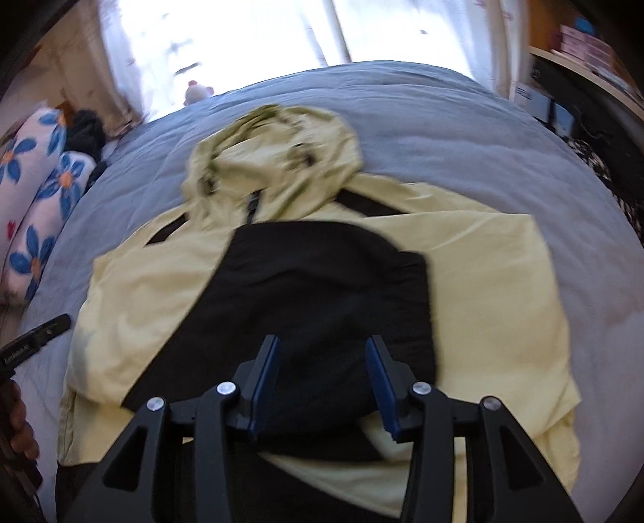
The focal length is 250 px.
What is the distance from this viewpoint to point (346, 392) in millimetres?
143

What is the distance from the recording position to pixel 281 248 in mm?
202

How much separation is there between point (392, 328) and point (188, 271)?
185 mm

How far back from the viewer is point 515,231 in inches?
7.42

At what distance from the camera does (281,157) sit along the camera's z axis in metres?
0.28

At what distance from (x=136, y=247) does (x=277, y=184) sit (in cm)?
22.5

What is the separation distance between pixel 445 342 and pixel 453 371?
0.073 ft

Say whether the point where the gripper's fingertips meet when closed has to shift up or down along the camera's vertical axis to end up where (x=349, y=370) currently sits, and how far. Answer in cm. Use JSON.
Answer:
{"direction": "down", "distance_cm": 2.4}

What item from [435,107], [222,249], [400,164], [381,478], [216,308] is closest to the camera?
[381,478]

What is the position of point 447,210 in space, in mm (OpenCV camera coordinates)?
(128, -68, 224)

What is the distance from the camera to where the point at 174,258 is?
0.738 ft

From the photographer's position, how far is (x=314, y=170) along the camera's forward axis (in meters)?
0.26

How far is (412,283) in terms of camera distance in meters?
0.17

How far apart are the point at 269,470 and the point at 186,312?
0.465 ft

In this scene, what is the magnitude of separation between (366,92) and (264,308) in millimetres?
557

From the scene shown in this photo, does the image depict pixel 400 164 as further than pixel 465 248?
Yes

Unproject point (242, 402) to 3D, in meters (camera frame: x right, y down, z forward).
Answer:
(-0.026, 0.041, 0.069)

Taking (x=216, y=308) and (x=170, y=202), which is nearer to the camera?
(x=216, y=308)

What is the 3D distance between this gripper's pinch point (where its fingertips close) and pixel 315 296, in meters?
0.05

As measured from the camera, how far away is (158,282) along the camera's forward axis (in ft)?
0.69

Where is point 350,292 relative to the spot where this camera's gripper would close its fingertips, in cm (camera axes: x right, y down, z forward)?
(1.8, -2.5, 4.7)

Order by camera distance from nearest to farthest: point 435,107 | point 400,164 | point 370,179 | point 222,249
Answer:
point 222,249 → point 370,179 → point 400,164 → point 435,107

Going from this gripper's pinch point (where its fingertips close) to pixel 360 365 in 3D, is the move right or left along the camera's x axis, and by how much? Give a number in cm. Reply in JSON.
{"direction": "right", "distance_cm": 2.3}

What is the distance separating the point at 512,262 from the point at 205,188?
1.172 feet

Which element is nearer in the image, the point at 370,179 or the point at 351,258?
the point at 351,258

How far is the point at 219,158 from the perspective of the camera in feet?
1.00

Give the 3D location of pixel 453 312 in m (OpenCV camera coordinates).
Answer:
(0.099, 0.027, 0.167)
